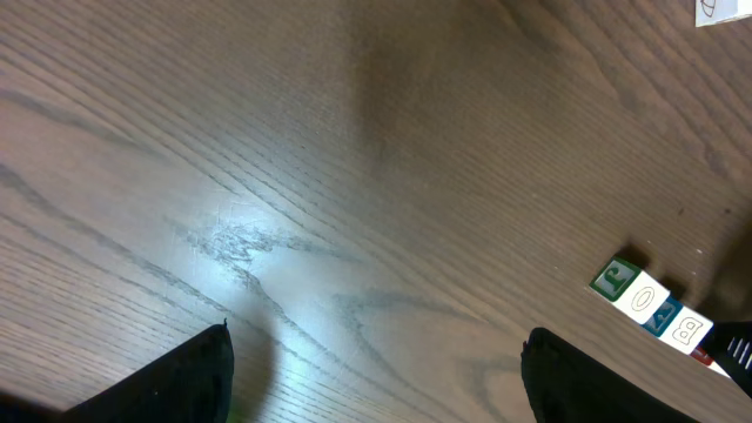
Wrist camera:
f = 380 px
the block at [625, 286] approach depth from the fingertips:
14 cm
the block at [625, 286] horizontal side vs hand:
Right
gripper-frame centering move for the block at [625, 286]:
Right: 17 cm, then down: 9 cm
